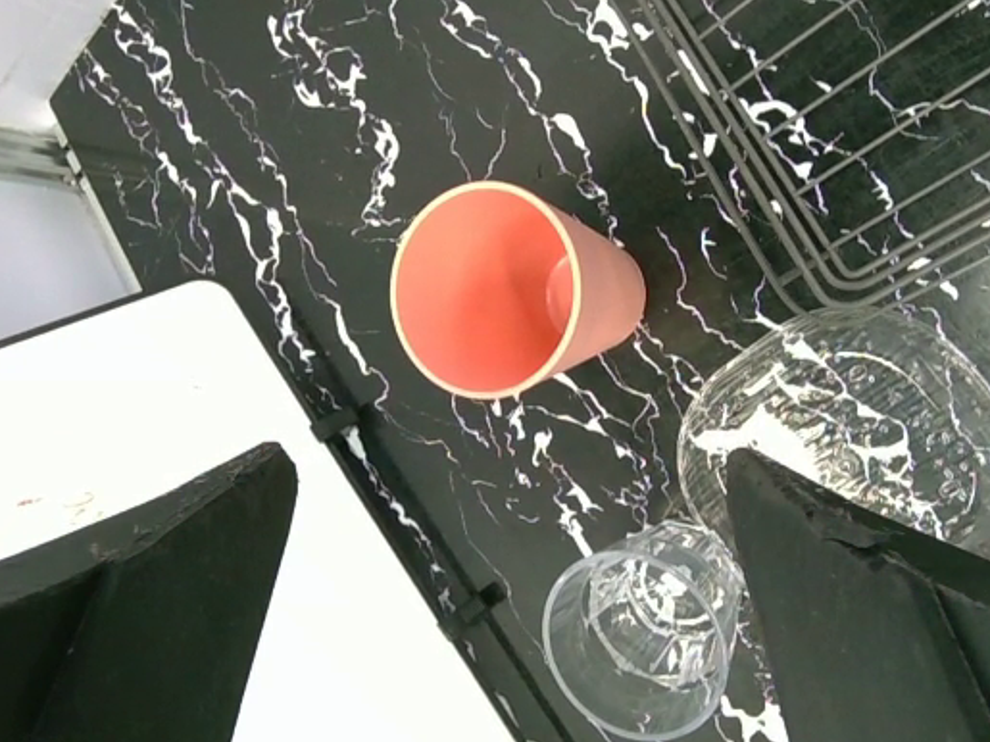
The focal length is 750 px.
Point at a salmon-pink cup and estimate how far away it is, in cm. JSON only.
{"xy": [512, 293], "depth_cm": 40.0}
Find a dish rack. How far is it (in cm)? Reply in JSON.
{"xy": [948, 60], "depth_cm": 33.3}
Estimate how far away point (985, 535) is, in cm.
33.7
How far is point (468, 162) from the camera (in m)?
0.45
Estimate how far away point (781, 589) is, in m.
0.12
